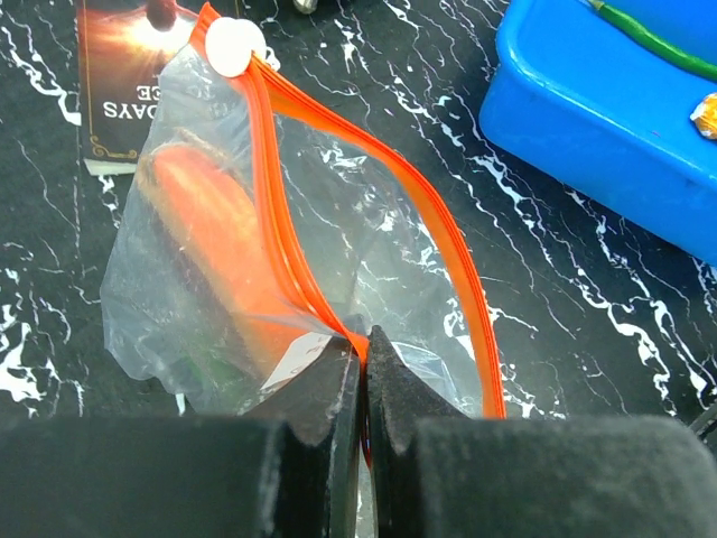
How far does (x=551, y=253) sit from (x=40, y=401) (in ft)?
1.468

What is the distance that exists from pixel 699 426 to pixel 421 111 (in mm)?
403

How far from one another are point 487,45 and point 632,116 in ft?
0.591

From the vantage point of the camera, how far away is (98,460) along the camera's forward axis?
0.109ft

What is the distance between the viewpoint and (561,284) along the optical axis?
459 millimetres

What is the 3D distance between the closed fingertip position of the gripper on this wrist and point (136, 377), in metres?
0.278

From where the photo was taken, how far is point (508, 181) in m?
0.480

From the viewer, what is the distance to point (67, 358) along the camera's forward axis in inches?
14.33

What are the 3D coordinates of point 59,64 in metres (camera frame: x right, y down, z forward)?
(-0.261, -0.179, 0.427)

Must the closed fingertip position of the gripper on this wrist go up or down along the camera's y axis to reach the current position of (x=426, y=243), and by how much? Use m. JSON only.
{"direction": "up", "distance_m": 0.043}

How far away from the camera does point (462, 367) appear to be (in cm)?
41.8

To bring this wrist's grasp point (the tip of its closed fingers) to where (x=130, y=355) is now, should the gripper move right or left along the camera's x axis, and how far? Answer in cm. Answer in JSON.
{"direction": "left", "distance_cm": 17.2}

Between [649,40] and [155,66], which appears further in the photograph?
[649,40]

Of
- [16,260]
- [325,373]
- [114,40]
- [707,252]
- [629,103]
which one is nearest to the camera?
[325,373]

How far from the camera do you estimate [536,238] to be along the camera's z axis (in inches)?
18.40

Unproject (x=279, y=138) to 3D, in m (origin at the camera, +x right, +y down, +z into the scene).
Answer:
(-0.072, -0.119, 0.445)

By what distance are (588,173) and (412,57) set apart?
0.694 feet

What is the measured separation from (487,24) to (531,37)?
0.052 meters

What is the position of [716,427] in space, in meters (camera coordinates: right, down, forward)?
(0.342, 0.151, 0.446)

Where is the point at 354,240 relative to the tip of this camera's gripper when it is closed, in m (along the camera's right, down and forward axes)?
(-0.005, -0.045, 0.283)

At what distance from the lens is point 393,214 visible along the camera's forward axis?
44.6 cm

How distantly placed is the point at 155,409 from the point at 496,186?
1.186ft

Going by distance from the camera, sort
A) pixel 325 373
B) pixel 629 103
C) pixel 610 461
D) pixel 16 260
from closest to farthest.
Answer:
pixel 610 461
pixel 325 373
pixel 16 260
pixel 629 103

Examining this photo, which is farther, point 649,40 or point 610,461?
point 649,40

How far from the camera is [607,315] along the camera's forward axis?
0.458m

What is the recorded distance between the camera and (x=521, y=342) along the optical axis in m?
0.434

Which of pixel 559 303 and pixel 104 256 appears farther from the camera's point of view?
pixel 559 303
